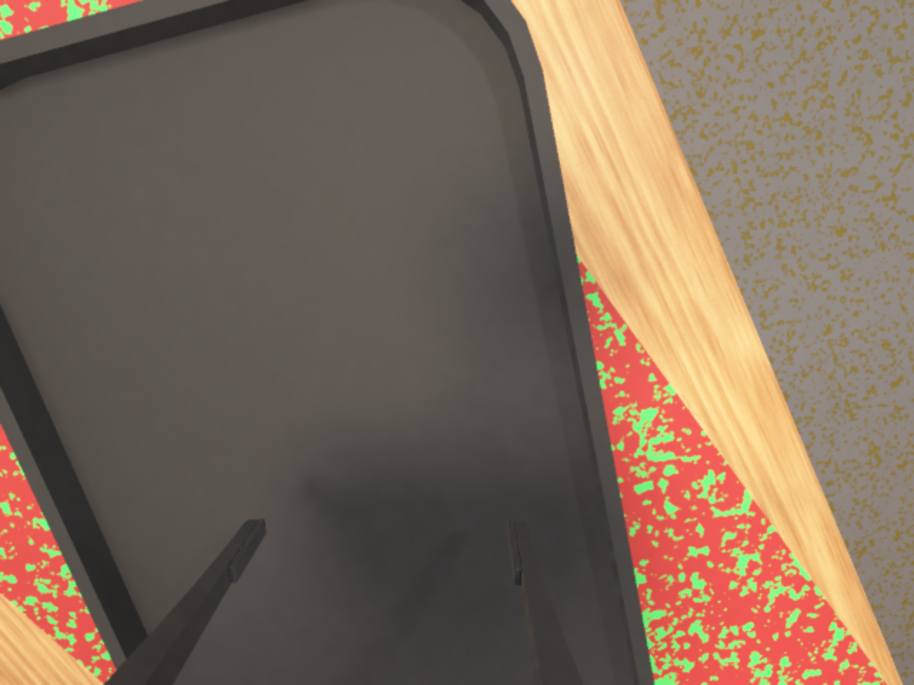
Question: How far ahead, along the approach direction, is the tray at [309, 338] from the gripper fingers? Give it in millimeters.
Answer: about 33 millimeters

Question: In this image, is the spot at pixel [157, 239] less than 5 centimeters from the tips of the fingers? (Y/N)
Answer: N

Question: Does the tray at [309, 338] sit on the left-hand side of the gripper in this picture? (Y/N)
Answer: Y

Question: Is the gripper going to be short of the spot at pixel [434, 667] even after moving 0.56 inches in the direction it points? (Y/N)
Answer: Y

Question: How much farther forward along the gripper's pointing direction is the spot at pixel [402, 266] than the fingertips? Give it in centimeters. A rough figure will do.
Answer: about 3 centimeters

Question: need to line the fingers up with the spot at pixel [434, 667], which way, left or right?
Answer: right

